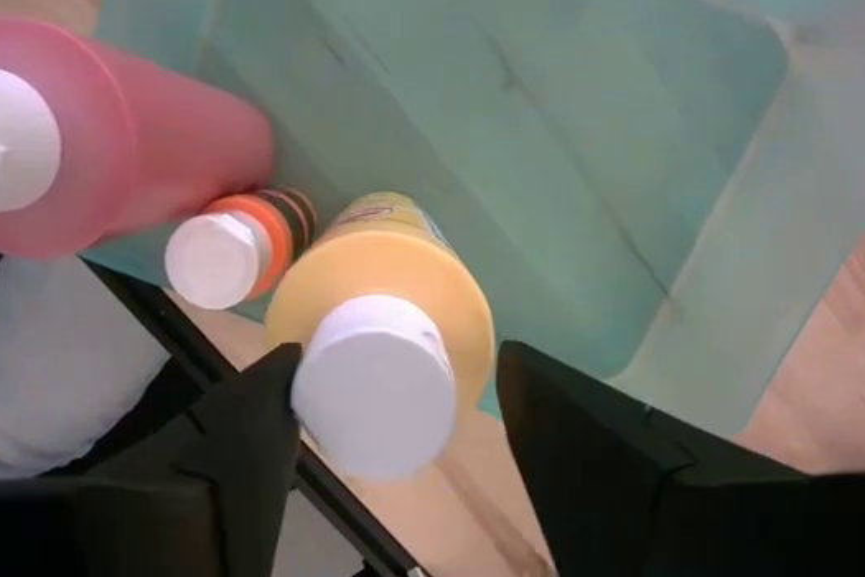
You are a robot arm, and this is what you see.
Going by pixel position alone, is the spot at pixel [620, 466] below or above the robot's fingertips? Below.
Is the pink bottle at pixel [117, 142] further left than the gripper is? Yes.
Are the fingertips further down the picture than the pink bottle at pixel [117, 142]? Yes.
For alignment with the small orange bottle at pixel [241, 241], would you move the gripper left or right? left
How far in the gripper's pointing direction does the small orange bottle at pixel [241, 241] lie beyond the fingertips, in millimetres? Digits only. 45
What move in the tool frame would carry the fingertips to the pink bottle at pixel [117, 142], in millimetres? left: 60, up: 44 and forward: 15
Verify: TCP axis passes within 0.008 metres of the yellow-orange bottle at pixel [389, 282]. No.
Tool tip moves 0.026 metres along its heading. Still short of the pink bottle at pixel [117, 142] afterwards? No.
